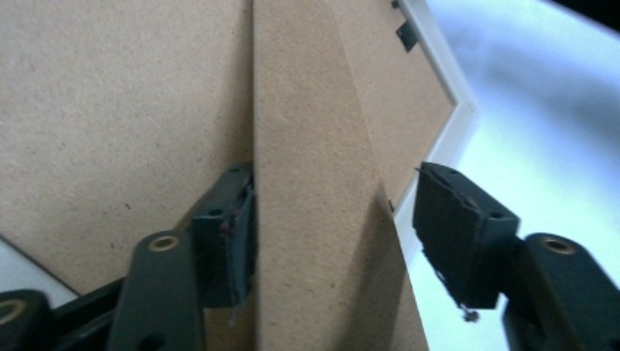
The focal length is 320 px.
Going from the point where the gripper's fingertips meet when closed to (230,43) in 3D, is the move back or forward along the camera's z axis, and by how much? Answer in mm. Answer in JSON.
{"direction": "forward", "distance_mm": 24}

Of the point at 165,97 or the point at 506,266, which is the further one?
the point at 165,97

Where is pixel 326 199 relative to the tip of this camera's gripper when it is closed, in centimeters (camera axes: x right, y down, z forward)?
(-0.5, 0.0, -2.0)

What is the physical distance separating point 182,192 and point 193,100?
0.036m

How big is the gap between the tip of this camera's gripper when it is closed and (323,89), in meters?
0.040

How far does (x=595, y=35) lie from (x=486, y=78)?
8.08 inches

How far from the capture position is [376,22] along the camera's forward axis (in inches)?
7.89

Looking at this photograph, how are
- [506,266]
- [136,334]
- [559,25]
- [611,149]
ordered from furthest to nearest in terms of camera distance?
1. [559,25]
2. [611,149]
3. [506,266]
4. [136,334]

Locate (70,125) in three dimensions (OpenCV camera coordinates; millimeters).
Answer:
(-86, -18, 112)

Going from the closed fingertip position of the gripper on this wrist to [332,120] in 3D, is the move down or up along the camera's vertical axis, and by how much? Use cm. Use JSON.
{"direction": "up", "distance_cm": 2.6}

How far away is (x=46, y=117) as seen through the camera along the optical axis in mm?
109

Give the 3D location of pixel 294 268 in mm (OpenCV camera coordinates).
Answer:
(-4, 24, 82)

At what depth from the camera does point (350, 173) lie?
0.324 ft

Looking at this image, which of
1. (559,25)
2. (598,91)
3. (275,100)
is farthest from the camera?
(559,25)

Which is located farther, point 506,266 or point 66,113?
point 66,113

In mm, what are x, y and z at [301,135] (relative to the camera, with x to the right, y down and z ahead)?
(-3, -13, 102)

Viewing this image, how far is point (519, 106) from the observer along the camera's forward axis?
0.267 metres

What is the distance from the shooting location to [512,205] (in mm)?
210

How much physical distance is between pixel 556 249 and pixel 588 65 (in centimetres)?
37.3

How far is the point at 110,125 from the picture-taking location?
0.391 ft

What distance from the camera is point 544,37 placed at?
0.336 meters

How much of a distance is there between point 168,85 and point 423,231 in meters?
0.103

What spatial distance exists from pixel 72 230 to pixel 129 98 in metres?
0.051

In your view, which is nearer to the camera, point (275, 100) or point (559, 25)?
point (275, 100)

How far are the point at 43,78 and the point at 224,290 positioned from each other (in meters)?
0.107

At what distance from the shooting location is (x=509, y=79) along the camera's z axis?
284 millimetres

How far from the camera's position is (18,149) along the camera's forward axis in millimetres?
91
